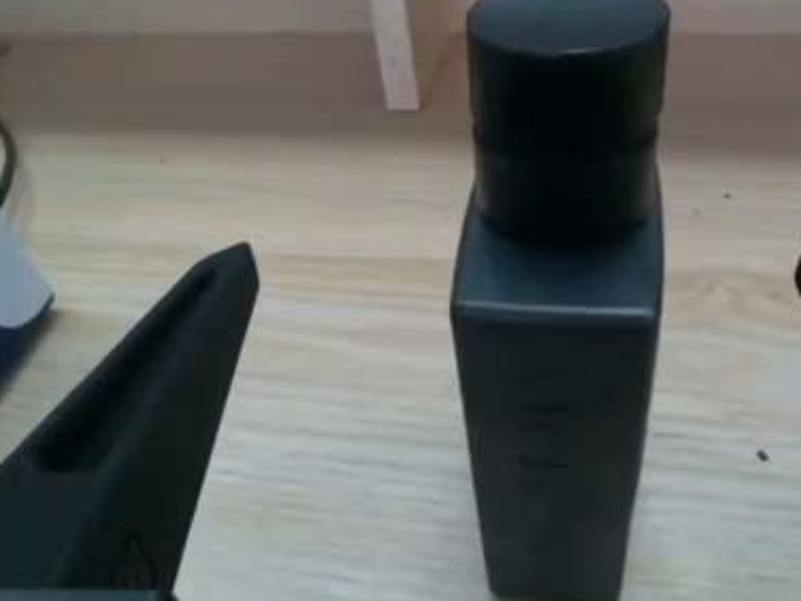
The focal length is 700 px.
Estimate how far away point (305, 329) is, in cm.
26.3
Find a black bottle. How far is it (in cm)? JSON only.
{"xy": [557, 295], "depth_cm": 11.3}
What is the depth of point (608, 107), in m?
0.103
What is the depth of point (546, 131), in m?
0.105
